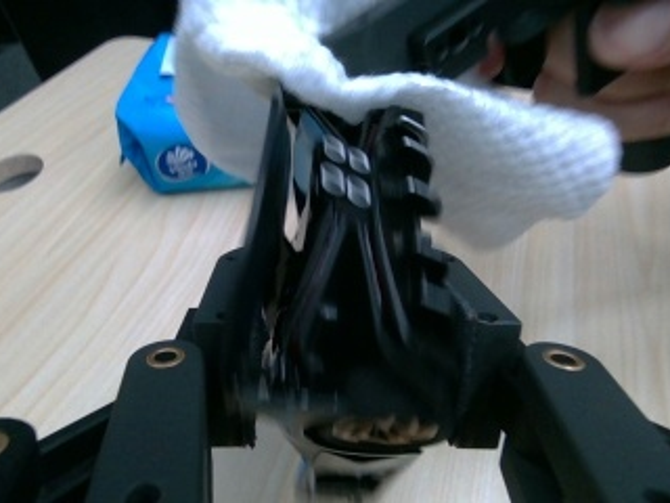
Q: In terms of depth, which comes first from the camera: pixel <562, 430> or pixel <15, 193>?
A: pixel <562, 430>
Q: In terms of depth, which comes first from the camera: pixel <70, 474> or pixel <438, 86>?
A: pixel <70, 474>
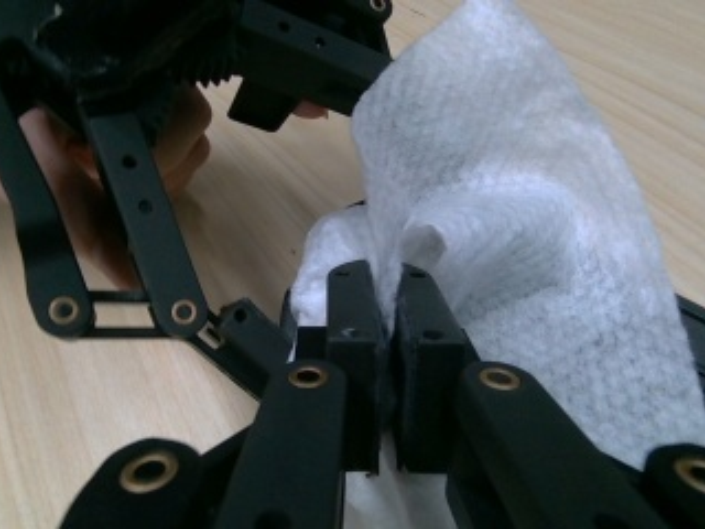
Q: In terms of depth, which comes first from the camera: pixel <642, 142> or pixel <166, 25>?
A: pixel <166, 25>
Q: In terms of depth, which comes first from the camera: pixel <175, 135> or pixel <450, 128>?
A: pixel <450, 128>
